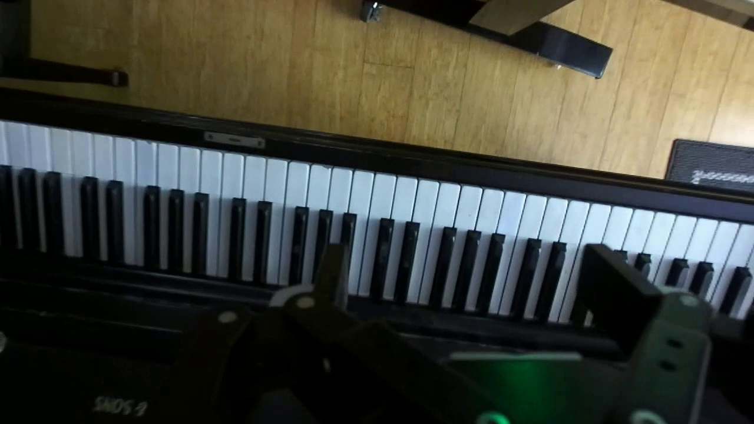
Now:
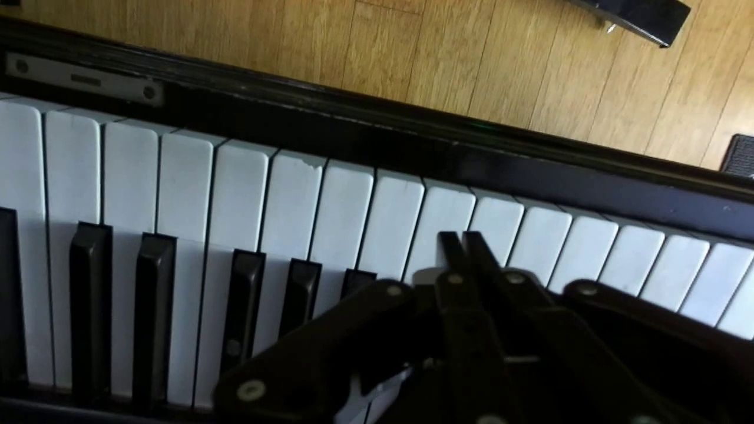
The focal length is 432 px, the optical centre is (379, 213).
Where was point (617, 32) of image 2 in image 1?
[565, 68]
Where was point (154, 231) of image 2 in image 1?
[263, 200]
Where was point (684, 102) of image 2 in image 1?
[628, 117]
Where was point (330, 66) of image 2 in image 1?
[347, 111]
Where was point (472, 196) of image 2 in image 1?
[394, 177]
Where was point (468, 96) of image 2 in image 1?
[453, 125]
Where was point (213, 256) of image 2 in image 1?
[287, 209]
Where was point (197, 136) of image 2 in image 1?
[280, 159]
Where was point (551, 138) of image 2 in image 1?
[441, 150]
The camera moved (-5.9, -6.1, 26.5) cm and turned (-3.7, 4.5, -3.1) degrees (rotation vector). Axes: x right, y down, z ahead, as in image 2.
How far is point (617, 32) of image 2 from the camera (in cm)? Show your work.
Match in image 1: (565, 68)
Lens distortion: small
Corrected for the turn = (565, 68) rotated by (3.7, -4.5, 3.1) degrees = (538, 51)
Shift in x = 538 - 617 = -79 px
Pixels from centre = 538 - 379 = 159 px
Depth = (focal length × move right - pixels from centre × move ahead) / shift = (432 × (-5.9) - 159 × 26.5) / (-79) = (-2548.8 - 4213.5) / (-79) = -6762.3 / (-79) = 85.6 cm
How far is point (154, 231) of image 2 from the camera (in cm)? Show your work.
Match in image 1: (263, 200)
Lens distortion: small
Corrected for the turn = (263, 200) rotated by (3.7, -4.5, 3.1) degrees = (227, 164)
Shift in x = 227 - 154 = 73 px
Pixels from centre = 227 - 379 = -152 px
Depth = (focal length × move right - pixels from centre × move ahead) / shift = (432 × (-5.9) - (-152) × 26.5) / 73 = (-2548.8 - (-4028)) / 73 = 1479.2 / 73 = 20.3 cm
